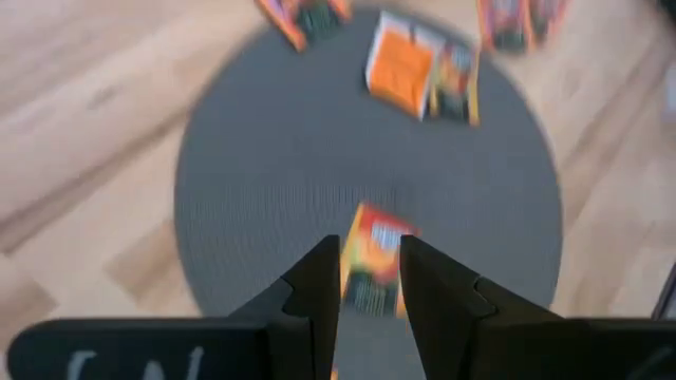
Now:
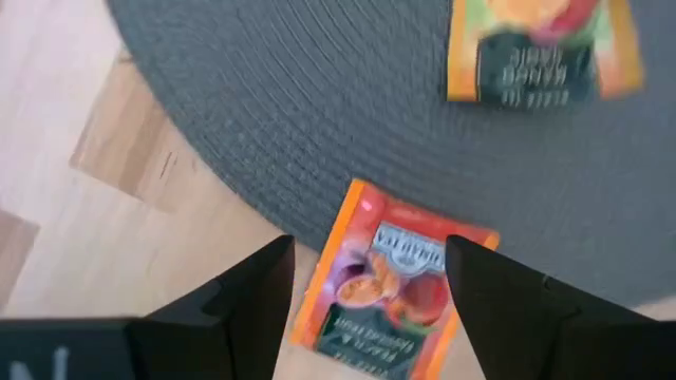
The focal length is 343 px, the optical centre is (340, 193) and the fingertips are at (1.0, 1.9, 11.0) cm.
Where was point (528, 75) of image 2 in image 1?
[368, 298]
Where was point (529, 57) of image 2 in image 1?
[370, 290]
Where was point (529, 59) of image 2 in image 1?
[369, 291]
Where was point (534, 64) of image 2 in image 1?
[371, 294]
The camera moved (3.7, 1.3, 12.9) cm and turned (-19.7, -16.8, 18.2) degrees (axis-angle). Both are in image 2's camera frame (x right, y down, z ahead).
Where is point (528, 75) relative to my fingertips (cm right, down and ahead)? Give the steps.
Match in image 1: (368, 298)
Lens distortion: small
Corrected for the turn = (368, 298) rotated by (19.7, 16.8, -18.2) degrees = (485, 150)
Shift in y = 150 − 75 = 75 px
Pixels from centre = 150 − 193 = -43 px
Depth = (focal length × move down − pixels from centre × move ahead) / shift = (343 × 1.3 − (-43) × 12.9) / 75 = (445.9 − (-554.7)) / 75 = 1000.6 / 75 = 13.3 cm
Right of the camera = (x − centre x) × depth / focal length = (528 − 340) × 13.3 / 343 = 7.3 cm
Down from the camera = (y − centre y) × depth / focal length = (75 − 193) × 13.3 / 343 = -4.6 cm
From the fingertips = (right, down, depth) − fingertips = (7.3, -4.6, 13.3) − (1.0, 1.9, 11.0) = (6.3, -6.5, 2.3) cm
Would the fingertips close on that exact spot? no
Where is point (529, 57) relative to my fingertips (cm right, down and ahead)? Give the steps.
Match in image 1: (370, 290)
Lens distortion: small
Corrected for the turn = (370, 290) rotated by (19.7, 16.8, -18.2) degrees = (486, 142)
Shift in y = 142 − 57 = 85 px
Pixels from centre = 142 − 193 = -51 px
Depth = (focal length × move down − pixels from centre × move ahead) / shift = (343 × 1.3 − (-51) × 12.9) / 85 = (445.9 − (-657.9)) / 85 = 1103.8 / 85 = 13.0 cm
Right of the camera = (x − centre x) × depth / focal length = (529 − 340) × 13.0 / 343 = 7.2 cm
Down from the camera = (y − centre y) × depth / focal length = (57 − 193) × 13.0 / 343 = -5.2 cm
From the fingertips = (right, down, depth) − fingertips = (7.2, -5.2, 13.0) − (1.0, 1.9, 11.0) = (6.2, -7.1, 2.0) cm
Would the fingertips close on that exact spot? no
